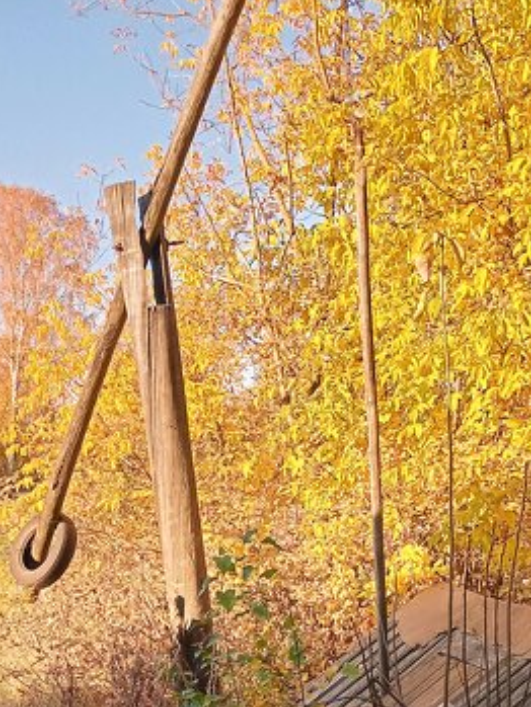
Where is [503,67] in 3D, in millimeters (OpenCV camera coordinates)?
(1159, -1366, 6039)

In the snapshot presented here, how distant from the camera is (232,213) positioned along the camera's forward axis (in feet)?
34.3

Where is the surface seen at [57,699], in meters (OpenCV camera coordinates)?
(-1.44, 2.38, 8.14)

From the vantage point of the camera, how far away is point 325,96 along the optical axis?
25.2 ft

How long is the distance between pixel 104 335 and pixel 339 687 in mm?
2055

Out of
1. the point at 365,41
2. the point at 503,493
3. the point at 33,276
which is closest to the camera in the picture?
the point at 503,493

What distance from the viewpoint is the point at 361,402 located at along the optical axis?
6.79 m

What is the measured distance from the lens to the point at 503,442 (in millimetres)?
5954

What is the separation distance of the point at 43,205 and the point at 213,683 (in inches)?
1296

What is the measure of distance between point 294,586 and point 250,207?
372 centimetres

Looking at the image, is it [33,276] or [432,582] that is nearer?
[432,582]

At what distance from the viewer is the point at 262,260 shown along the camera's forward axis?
1024 cm

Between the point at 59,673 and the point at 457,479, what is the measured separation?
374 cm

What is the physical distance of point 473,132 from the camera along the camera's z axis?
608 centimetres

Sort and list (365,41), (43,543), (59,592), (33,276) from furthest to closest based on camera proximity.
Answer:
(33,276), (59,592), (365,41), (43,543)

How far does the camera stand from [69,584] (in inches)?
426

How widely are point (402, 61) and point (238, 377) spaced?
15.0 feet

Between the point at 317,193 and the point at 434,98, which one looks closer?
the point at 434,98

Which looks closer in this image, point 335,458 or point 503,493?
point 503,493

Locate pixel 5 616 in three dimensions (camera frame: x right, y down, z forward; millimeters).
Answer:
(-2483, 2508, 11388)

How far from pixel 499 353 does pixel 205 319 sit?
15.0 ft

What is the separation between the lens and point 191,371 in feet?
31.9

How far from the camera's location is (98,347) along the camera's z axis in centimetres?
599
